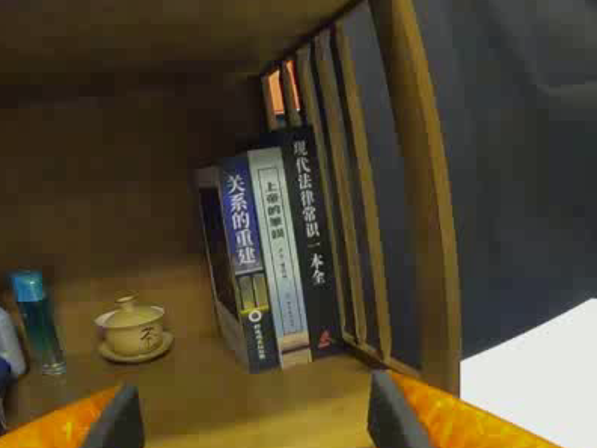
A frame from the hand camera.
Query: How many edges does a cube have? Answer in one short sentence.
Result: A cube has twelve edges.
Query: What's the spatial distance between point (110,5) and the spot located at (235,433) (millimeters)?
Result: 419
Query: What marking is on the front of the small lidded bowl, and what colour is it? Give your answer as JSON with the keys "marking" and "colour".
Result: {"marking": "a written character", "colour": "dark"}
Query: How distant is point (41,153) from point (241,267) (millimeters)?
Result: 324
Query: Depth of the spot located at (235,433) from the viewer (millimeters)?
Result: 397
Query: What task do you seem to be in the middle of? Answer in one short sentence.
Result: I seem to be reaching with an open, empty gripper towards the things on a wooden shelf, though the exact task isn't clear.
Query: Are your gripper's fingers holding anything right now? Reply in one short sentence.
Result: No, nothing is held between the fingers.
